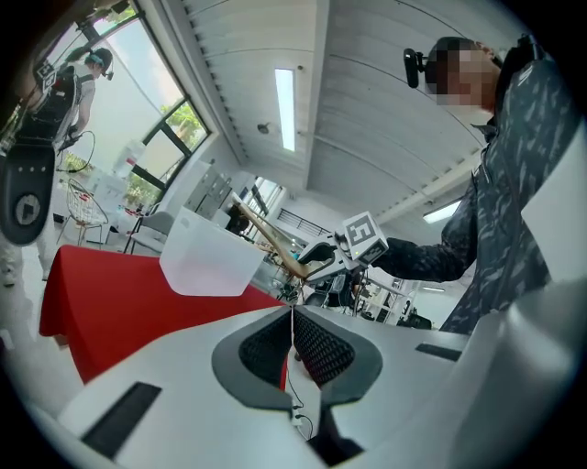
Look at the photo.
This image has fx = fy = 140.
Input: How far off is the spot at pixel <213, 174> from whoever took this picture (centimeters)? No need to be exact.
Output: Approximately 235 cm.
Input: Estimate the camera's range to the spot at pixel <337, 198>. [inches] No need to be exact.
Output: The camera is 131 in from the spot at pixel <337, 198>.
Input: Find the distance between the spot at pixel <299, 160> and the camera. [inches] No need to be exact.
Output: Close to 108 in.
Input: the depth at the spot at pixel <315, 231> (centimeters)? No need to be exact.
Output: I'd say 427 cm.
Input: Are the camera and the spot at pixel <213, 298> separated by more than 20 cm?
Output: Yes.
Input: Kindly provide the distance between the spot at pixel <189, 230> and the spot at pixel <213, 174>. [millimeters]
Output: 2618 mm or so.
